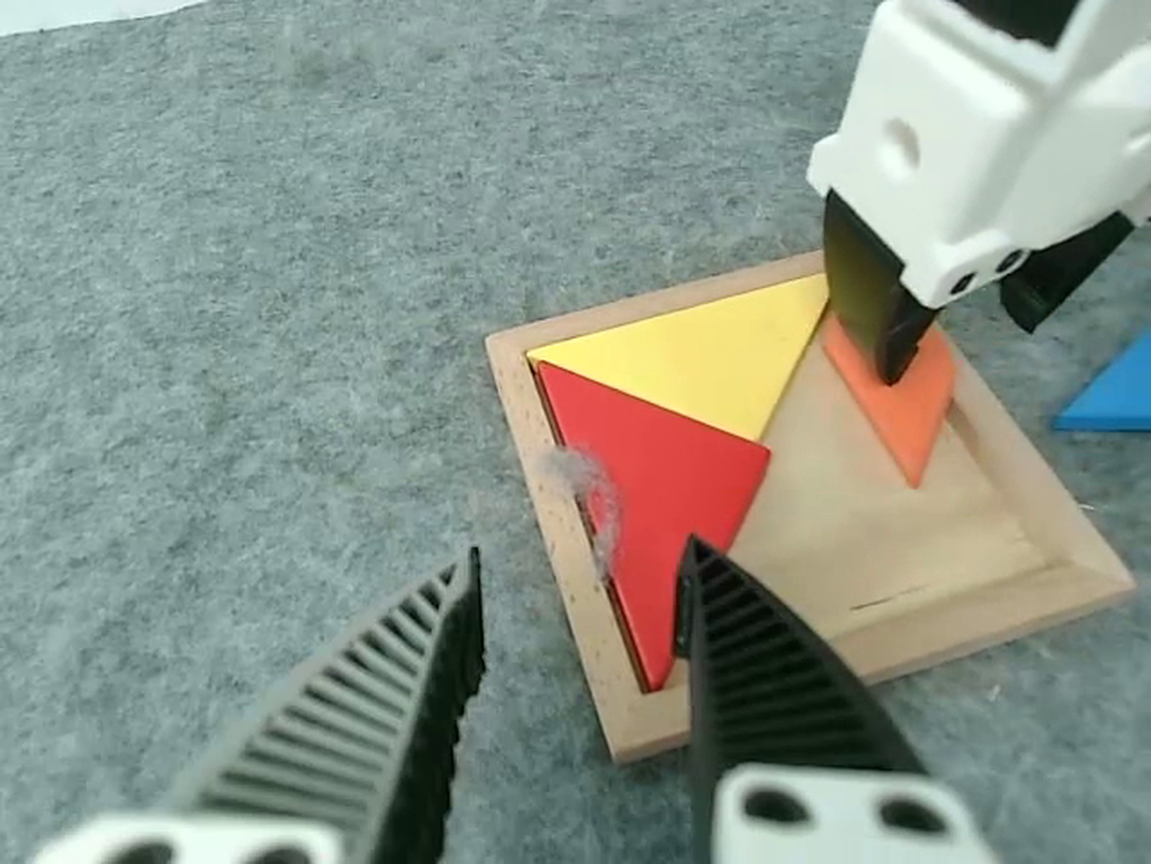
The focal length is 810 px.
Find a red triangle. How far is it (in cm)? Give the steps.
Position in the image: (686, 477)
Edges: (619, 518), (765, 467)
Apparent size = sqrt((765 - 619)^2 + (518 - 467)^2) = 155 px
True size: about 3.9 cm
Depth = focal length * true size / apparent size = 810 * 3.9 / 155 = 20.4 cm
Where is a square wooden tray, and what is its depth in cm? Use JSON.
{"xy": [921, 576], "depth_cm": 19.1}
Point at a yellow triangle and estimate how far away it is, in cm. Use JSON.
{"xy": [716, 360], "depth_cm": 22.3}
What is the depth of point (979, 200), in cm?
13.2
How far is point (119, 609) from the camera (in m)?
0.205
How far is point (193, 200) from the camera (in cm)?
29.6
